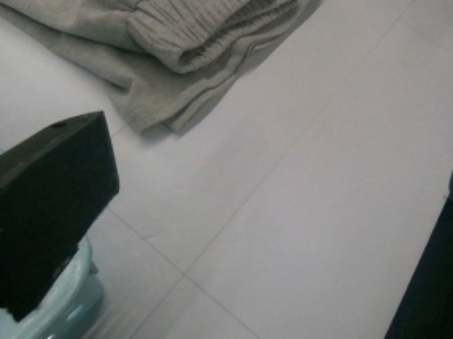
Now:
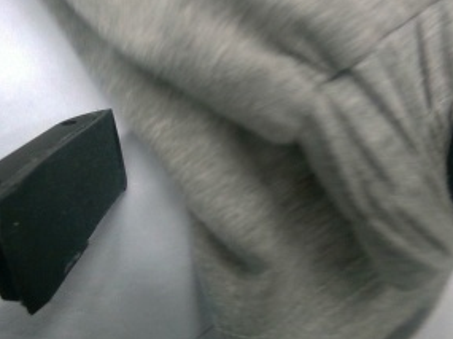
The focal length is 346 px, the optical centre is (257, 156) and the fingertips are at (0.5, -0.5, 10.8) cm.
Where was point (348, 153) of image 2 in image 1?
[141, 28]
